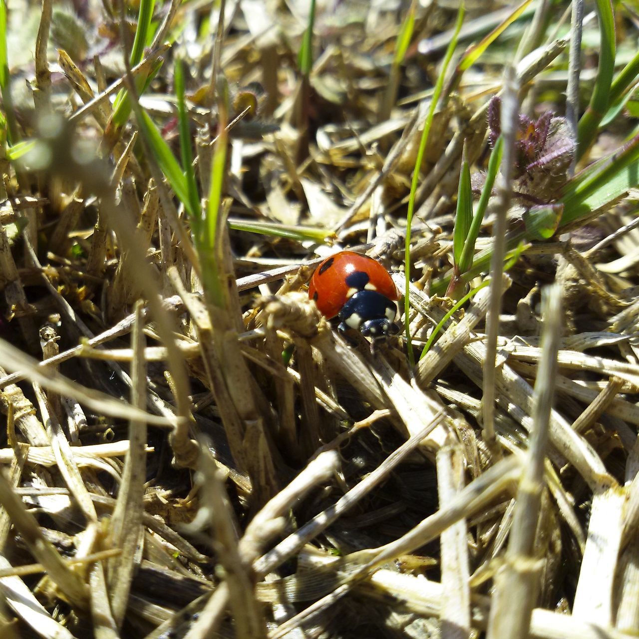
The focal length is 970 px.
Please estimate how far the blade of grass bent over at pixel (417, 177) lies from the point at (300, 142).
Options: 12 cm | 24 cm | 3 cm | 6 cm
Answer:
3 cm
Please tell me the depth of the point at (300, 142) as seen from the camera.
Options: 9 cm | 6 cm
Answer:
9 cm
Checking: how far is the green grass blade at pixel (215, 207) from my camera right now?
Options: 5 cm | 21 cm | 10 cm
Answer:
5 cm
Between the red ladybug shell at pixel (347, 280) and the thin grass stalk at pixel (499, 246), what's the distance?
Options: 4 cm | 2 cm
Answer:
2 cm
